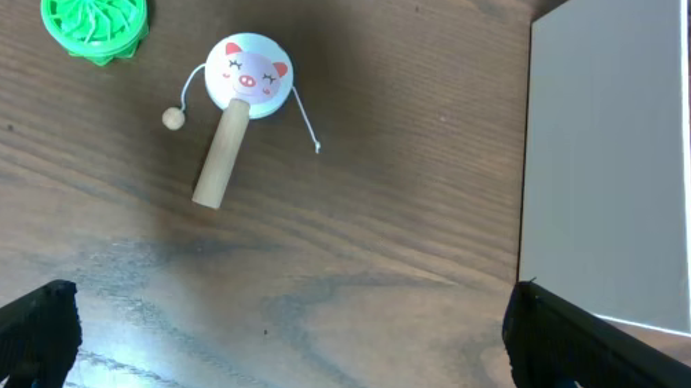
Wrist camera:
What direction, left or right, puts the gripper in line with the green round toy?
Horizontally, the green round toy is offset from the gripper to the left.
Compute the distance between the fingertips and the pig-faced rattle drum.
The distance from the fingertips to the pig-faced rattle drum is 17.4 cm.
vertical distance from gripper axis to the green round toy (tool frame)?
In the tool frame, the up-or-down offset from the tool line to the green round toy is 3.9 cm up.
